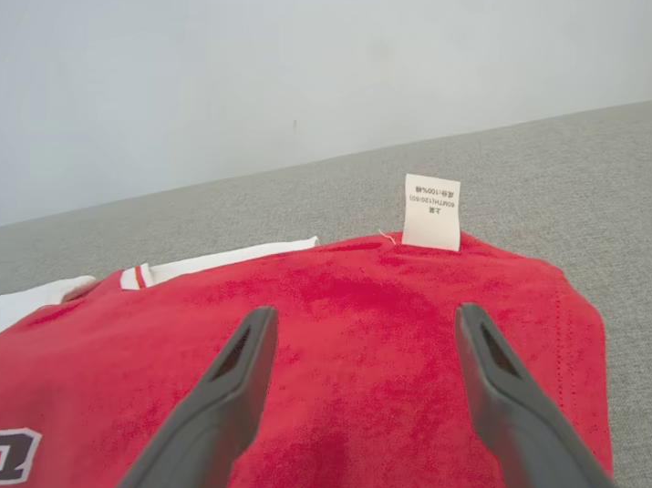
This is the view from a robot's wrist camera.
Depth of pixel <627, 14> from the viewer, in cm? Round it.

50

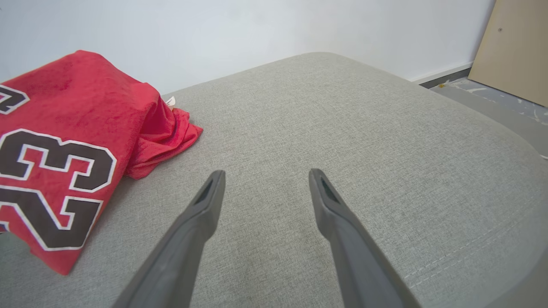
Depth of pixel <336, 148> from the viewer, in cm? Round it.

22

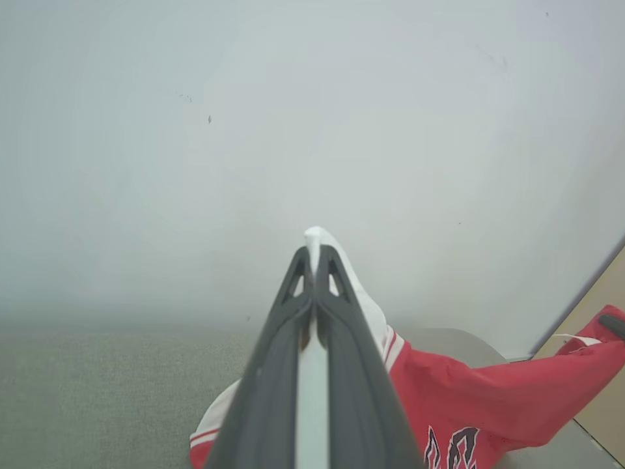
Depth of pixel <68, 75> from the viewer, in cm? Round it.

34

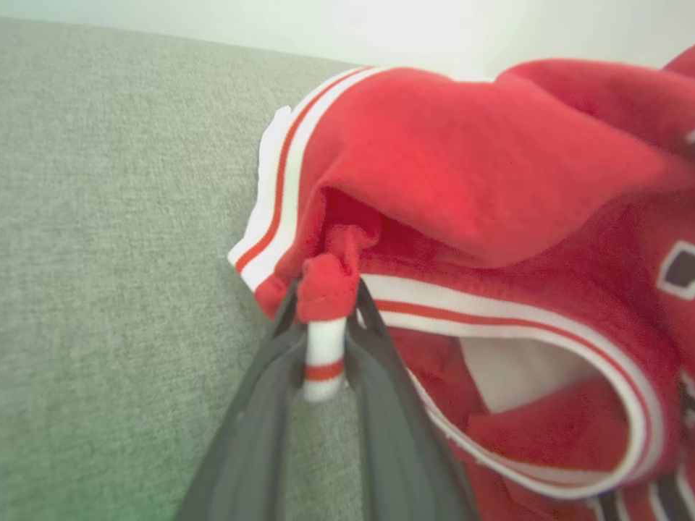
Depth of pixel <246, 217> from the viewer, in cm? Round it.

14

